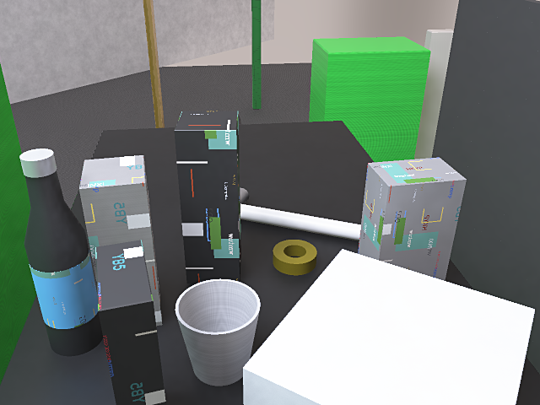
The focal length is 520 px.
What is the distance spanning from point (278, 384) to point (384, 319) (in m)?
0.130

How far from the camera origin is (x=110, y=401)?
519mm

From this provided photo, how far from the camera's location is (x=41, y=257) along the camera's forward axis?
1.668ft

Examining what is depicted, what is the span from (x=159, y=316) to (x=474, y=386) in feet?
1.156

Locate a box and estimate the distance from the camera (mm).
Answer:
(411, 214), 599 mm

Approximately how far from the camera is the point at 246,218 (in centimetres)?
82.5

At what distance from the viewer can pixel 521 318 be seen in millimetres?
501

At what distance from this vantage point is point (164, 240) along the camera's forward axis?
78.4cm

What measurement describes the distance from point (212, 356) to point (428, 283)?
238 mm

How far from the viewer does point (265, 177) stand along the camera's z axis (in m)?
0.979

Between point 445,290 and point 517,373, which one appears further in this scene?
point 445,290

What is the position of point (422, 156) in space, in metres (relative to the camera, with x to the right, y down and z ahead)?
(0.693, -0.209, 2.354)

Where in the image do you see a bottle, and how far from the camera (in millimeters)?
(59, 261), 513 millimeters

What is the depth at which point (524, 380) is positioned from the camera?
0.550m

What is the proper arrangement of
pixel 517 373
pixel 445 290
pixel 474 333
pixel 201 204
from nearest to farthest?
pixel 517 373, pixel 474 333, pixel 445 290, pixel 201 204

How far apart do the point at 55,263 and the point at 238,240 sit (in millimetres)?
227

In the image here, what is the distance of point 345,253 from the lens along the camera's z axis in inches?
23.43

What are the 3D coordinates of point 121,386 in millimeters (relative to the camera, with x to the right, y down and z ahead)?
(-115, 142, 397)
